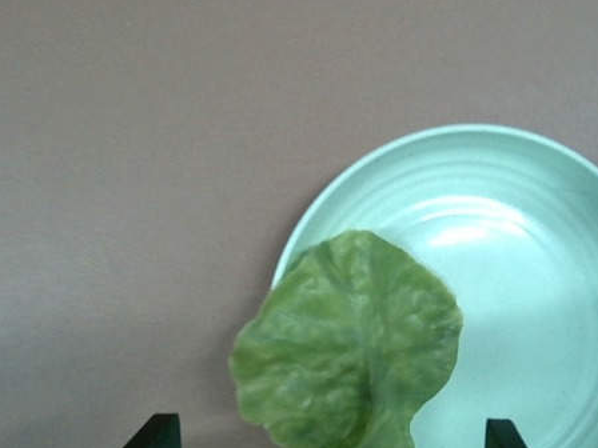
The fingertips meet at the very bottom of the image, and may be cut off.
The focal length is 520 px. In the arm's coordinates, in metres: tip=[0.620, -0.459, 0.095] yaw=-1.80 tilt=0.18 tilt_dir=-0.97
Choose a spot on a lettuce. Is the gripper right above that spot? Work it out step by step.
Lettuce: at (349, 347)
Spot straight below the gripper: (326, 398)
Gap right in the image: about 0.011 m
Gap up in the image: about 0.020 m
Image right, in the arm's axes = (cos(yaw), sin(yaw)) = (cos(-1.80), sin(-1.80)) = (-0.227, -0.974)
Image up, in the arm's axes = (-sin(yaw), cos(yaw)) = (0.974, -0.227)
Move = gap right * image right + gap up * image up = 0.011 * (-0.227, -0.974) + 0.020 * (0.974, -0.227) = (0.017, -0.015) m
Goal = tip + move = (0.620, -0.459) + (0.017, -0.015) = (0.637, -0.474) m
Distance to move = sqrt(0.017^2 + (-0.015)^2) = 0.023 m
Lined up (within 0.02 m)? 0.023 >= 0.02, so no
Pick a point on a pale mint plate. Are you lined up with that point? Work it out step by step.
Pale mint plate: at (546, 255)
Spot straight below the gripper: (326, 398)
Gap right in the image: about 0.116 m
Gap up in the image: about 0.060 m
Image right, in the arm's axes = (cos(yaw), sin(yaw)) = (cos(-1.80), sin(-1.80)) = (-0.227, -0.974)
Image up, in the arm's axes = (-sin(yaw), cos(yaw)) = (0.974, -0.227)
Move = gap right * image right + gap up * image up = 0.116 * (-0.227, -0.974) + 0.060 * (0.974, -0.227) = (0.032, -0.127) m
Goal = tip + move = (0.620, -0.459) + (0.032, -0.127) = (0.652, -0.586) m
Distance to move = sqrt(0.032^2 + (-0.127)^2) = 0.131 m
Lined up (within 0.02 m)? 0.131 >= 0.02, so no
